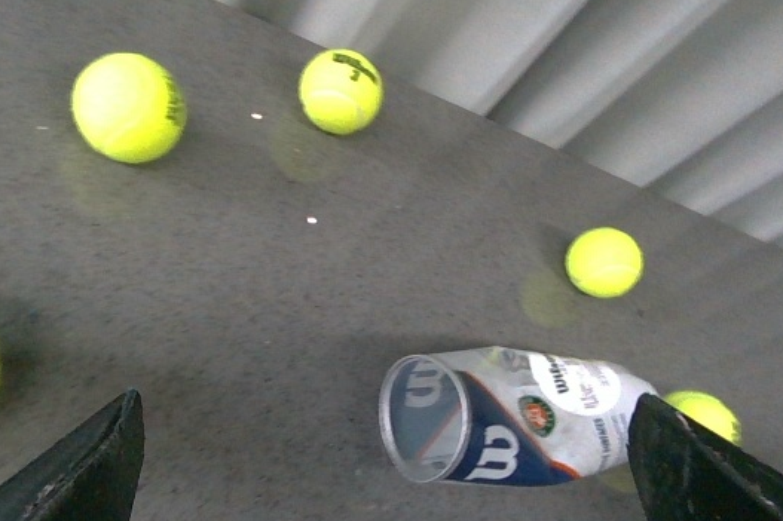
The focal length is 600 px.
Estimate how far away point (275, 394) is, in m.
0.357
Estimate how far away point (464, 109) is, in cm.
66.3
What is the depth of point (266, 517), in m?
0.318
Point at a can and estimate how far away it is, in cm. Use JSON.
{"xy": [491, 414], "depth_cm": 31.3}
